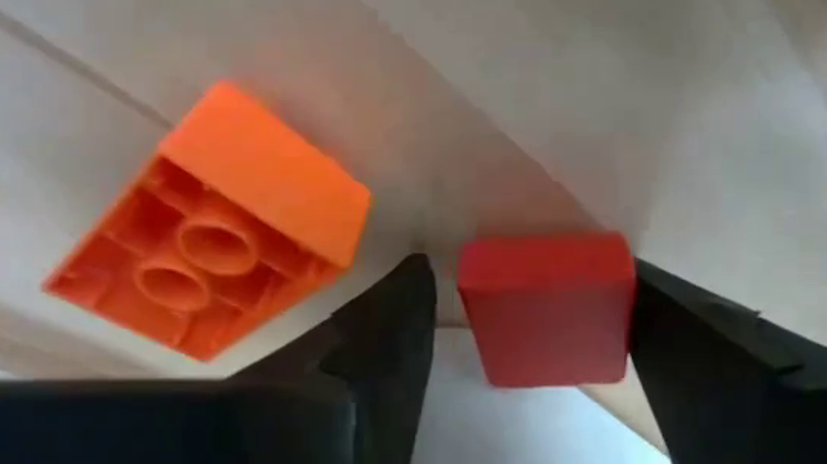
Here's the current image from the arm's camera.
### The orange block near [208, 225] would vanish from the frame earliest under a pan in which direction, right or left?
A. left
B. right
B

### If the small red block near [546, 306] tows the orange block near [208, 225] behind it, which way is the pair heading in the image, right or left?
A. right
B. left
A

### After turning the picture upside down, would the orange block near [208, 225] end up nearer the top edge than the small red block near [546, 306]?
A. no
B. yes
A

